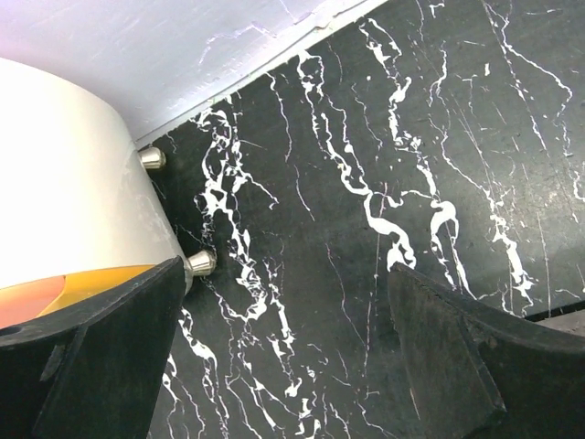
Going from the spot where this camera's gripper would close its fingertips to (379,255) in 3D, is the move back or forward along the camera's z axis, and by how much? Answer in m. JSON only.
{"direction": "forward", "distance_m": 0.141}

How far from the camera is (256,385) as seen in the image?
338 mm

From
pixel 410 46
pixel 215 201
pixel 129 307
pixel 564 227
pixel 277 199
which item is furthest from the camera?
pixel 215 201

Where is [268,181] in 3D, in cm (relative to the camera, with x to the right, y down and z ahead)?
(-1.6, -3.7, 33.6)

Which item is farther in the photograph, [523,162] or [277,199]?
[277,199]

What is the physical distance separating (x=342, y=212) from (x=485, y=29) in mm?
172

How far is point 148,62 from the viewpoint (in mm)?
310

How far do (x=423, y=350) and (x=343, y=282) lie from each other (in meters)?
0.20

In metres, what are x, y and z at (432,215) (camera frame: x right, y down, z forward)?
(0.112, -0.005, 0.273)

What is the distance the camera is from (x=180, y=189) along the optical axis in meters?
0.38

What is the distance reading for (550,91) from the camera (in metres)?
0.24

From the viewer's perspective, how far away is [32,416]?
0.214 feet

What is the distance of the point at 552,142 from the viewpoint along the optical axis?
0.24 m

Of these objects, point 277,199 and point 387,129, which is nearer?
point 387,129

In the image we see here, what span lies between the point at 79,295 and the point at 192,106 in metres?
0.24

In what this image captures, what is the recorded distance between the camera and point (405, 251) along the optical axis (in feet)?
0.93

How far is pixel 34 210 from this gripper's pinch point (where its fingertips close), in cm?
14.8

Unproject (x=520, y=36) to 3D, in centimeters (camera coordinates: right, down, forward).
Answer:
(16.6, -13.1, 25.0)

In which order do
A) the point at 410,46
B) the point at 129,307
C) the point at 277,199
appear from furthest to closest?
the point at 277,199
the point at 410,46
the point at 129,307

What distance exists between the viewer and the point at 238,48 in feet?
1.07

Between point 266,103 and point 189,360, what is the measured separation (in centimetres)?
27.1

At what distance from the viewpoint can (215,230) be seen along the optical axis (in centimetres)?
36.1

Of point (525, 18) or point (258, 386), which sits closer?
point (525, 18)

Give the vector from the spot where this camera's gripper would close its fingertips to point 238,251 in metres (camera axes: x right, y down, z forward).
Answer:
(-0.045, 0.010, 0.199)

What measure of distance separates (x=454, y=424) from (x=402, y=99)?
25.2 centimetres

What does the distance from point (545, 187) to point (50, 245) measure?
1.021ft

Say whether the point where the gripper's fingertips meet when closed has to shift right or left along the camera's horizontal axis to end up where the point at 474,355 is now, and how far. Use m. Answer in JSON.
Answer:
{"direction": "right", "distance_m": 0.043}
